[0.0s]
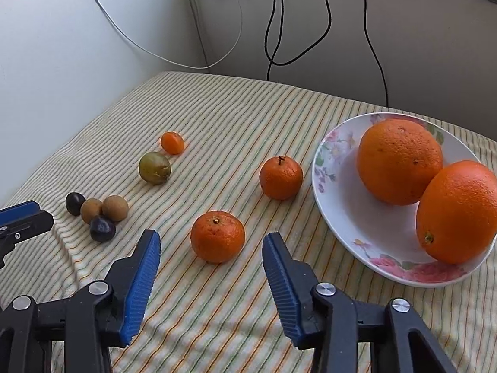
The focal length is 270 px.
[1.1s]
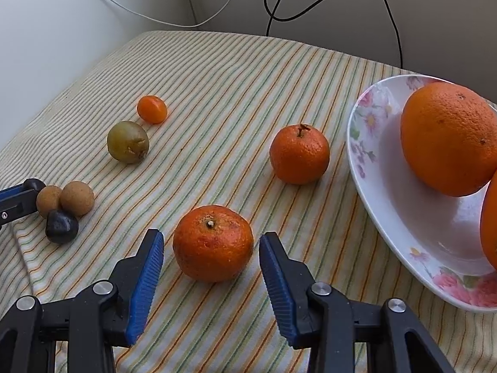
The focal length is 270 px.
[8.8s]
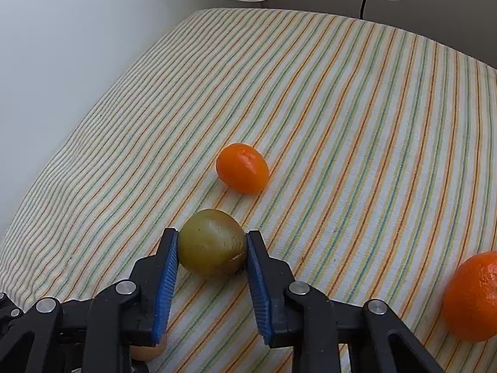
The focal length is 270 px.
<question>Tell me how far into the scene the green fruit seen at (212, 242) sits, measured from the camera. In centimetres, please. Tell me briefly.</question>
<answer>The green fruit seen at (212, 242) is at a depth of 10.4 centimeters.</answer>
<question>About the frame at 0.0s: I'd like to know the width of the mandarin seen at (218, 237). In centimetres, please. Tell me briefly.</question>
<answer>The physical width of the mandarin seen at (218, 237) comes out to 3.9 centimeters.</answer>
